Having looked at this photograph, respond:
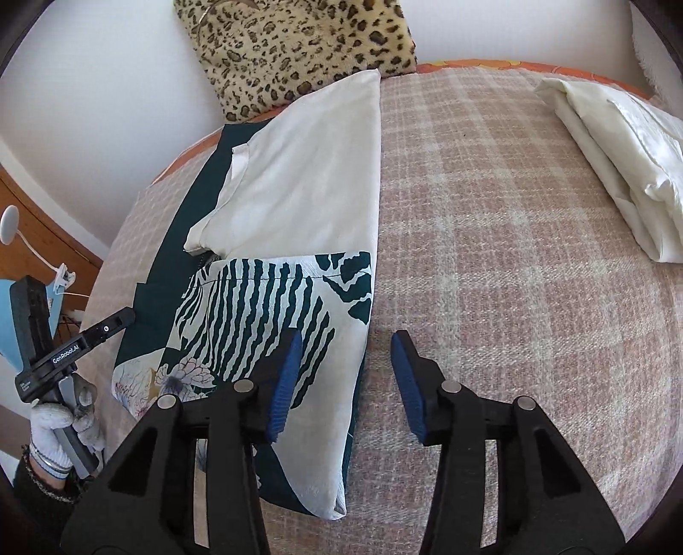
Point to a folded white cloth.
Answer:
[619,171]

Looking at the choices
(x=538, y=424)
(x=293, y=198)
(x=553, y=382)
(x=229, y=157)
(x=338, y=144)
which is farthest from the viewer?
(x=229, y=157)

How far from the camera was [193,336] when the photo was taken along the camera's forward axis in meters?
0.157

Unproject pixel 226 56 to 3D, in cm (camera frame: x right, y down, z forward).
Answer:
(-20.5, -37.4, 31.4)

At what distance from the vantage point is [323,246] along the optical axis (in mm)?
165

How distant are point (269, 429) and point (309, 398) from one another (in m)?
0.053

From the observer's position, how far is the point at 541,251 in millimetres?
116

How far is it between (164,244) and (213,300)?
0.564 ft

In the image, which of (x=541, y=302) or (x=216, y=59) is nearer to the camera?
(x=541, y=302)

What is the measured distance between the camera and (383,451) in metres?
0.098

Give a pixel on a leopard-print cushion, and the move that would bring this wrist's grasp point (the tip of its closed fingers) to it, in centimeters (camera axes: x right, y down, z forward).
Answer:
(299, 47), offset (-6.9, -38.0, 16.7)

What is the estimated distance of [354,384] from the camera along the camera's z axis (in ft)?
0.356

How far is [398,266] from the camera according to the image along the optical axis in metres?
0.145

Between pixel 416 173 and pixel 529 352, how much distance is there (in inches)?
5.45

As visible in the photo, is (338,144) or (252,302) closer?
(252,302)

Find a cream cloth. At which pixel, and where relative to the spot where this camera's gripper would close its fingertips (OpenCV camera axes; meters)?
(299, 171), offset (-0.041, -0.126, 0.096)

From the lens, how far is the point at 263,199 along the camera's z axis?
0.216m

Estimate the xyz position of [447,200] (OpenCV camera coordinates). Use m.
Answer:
(0.066, -0.044, 0.155)

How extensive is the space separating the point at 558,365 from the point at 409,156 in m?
0.174

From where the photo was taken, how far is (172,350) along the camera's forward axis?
0.159 m
